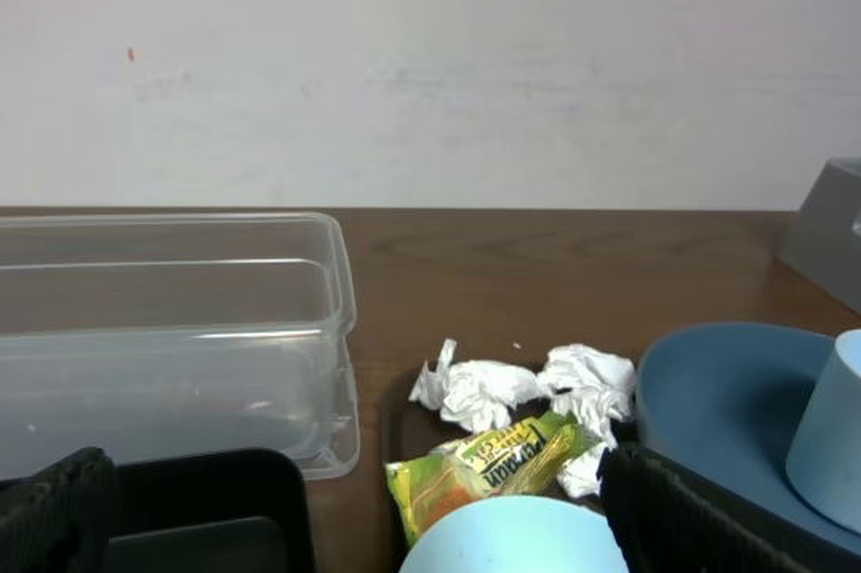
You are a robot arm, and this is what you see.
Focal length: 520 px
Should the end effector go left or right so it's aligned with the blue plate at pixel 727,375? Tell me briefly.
The answer is right.
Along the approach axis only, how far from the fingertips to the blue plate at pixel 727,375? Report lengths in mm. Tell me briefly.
The blue plate at pixel 727,375: 210 millimetres.
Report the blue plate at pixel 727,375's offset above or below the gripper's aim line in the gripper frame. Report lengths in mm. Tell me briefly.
You'd move 128 millimetres down.
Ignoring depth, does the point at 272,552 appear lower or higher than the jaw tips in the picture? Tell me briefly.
In the picture, the point at 272,552 appears lower than the jaw tips.
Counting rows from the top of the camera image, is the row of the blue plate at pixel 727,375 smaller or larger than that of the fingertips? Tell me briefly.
The row number is smaller for the blue plate at pixel 727,375.
